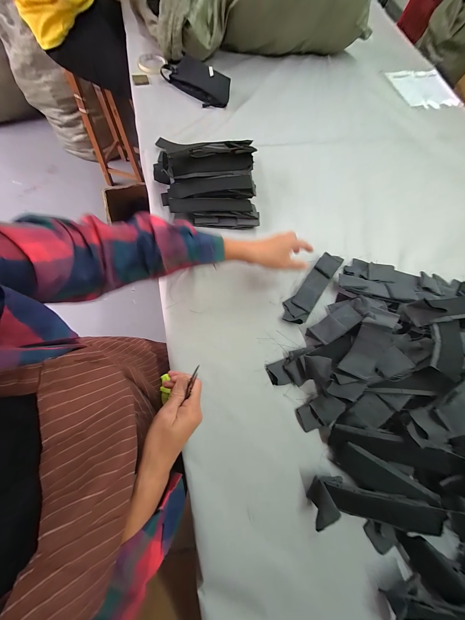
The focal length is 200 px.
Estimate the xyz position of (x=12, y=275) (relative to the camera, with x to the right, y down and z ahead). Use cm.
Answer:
(-20.3, -3.2, 18.5)

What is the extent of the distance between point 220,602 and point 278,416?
24.6 cm

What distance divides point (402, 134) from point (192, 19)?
0.74 meters

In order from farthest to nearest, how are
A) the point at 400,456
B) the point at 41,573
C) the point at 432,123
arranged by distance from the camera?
the point at 432,123 → the point at 400,456 → the point at 41,573

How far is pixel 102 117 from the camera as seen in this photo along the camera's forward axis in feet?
4.00

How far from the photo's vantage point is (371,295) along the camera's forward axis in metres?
0.42

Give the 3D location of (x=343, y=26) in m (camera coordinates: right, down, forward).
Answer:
(0.393, -1.007, 0.712)

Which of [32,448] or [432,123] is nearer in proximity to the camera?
[32,448]

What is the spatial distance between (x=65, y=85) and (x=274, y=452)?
185.7 centimetres

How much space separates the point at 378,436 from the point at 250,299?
1.054ft

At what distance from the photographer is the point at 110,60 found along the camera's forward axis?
78.2cm

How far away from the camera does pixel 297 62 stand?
0.76 m

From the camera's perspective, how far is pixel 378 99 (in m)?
0.75

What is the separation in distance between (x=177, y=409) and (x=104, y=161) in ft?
5.33

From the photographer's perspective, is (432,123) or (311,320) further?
(432,123)

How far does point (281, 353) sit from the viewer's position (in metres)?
0.40

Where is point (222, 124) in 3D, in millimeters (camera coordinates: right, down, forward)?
(-28, -544, 589)

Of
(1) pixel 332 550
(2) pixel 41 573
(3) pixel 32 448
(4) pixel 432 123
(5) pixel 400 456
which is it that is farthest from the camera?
(4) pixel 432 123

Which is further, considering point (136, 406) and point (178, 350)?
point (178, 350)

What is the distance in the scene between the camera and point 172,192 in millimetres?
453

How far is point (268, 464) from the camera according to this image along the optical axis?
333mm

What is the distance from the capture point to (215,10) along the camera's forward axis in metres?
0.61

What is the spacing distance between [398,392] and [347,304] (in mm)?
175
